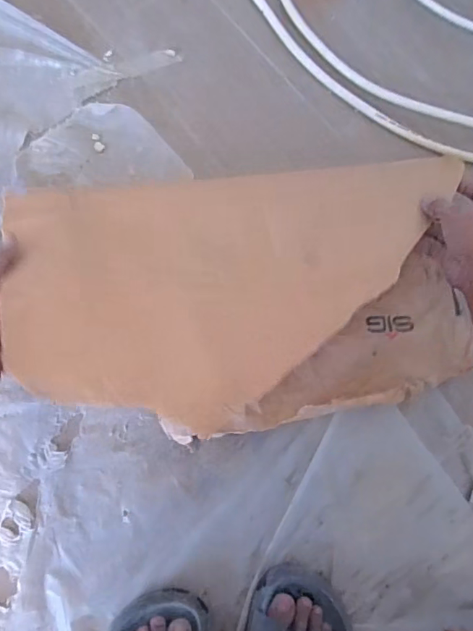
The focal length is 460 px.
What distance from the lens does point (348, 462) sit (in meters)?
0.529

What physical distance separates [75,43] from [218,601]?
71.0cm

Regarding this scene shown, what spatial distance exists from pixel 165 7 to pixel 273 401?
1.749ft

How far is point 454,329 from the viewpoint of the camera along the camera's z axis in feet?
1.873

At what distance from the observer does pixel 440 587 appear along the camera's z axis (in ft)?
1.710

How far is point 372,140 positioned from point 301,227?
0.209 metres

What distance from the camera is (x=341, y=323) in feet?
1.478

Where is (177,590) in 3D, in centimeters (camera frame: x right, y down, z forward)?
(-6.5, 30.5, 47.8)

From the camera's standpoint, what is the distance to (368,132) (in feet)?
2.071

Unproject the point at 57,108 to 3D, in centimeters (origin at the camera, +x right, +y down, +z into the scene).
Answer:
(-22.7, -25.8, 58.4)

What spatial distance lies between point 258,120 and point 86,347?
1.294 ft

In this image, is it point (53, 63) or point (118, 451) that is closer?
point (118, 451)

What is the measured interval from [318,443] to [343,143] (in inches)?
15.28

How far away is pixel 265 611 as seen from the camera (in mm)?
474

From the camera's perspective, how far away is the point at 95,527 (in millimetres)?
492

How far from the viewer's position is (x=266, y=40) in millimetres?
639

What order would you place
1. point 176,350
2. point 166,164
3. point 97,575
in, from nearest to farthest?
point 176,350, point 97,575, point 166,164

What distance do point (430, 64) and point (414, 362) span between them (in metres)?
0.407

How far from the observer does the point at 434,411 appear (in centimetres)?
55.9

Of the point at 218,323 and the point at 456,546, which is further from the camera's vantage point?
the point at 456,546

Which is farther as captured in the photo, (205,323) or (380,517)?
(380,517)

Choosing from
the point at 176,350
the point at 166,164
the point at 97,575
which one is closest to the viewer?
the point at 176,350

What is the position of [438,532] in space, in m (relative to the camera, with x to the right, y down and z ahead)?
(0.232, 0.250, 0.523)
